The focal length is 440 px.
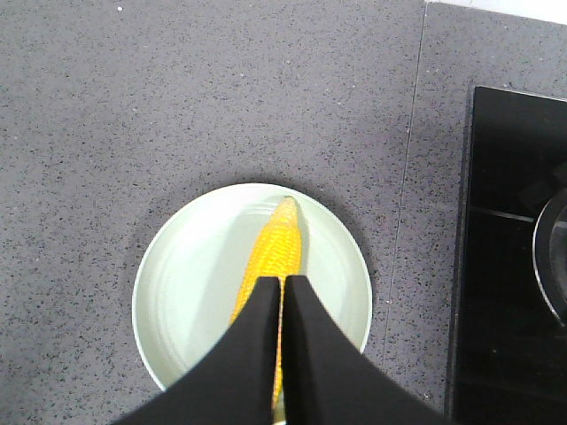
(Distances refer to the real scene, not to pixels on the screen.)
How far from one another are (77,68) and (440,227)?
0.401m

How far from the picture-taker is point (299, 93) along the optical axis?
457mm

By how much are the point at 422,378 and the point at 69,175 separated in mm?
366

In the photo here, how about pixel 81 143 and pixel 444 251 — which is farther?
pixel 81 143

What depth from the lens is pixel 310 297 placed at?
0.103 m

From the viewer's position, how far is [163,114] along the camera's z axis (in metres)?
0.445

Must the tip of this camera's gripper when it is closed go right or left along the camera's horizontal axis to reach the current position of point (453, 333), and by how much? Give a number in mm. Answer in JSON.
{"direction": "right", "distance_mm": 144}

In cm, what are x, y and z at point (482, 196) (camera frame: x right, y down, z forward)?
(18.7, -0.3, 41.6)

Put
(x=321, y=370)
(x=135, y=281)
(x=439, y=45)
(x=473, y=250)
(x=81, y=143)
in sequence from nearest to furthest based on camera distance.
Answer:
(x=321, y=370) → (x=135, y=281) → (x=473, y=250) → (x=81, y=143) → (x=439, y=45)

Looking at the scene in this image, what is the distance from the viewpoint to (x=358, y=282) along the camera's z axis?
1.217 feet

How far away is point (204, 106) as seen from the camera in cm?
44.9

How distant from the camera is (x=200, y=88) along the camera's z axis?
1.498 feet

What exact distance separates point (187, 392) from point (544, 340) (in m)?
0.395

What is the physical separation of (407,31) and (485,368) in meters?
0.348

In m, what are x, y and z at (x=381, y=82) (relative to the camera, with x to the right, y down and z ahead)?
(0.103, -0.122, 0.463)

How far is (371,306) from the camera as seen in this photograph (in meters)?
0.357

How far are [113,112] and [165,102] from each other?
5.2 cm

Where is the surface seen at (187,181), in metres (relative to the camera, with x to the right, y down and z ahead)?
(-0.092, -0.016, 0.420)

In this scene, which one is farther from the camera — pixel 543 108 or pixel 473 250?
pixel 543 108

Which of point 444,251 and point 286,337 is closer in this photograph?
point 286,337

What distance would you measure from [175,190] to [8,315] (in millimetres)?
175

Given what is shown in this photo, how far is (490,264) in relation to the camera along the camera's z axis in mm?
394

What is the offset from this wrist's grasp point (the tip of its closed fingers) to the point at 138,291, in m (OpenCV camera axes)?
(-0.119, 0.046, 0.241)

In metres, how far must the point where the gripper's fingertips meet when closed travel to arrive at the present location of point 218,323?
0.268

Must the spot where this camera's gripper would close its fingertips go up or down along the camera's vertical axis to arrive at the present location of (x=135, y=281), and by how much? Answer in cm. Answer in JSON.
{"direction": "down", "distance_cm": 3.8}

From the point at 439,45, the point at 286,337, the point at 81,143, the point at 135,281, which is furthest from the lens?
the point at 439,45

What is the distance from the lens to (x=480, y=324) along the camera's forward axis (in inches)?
14.82
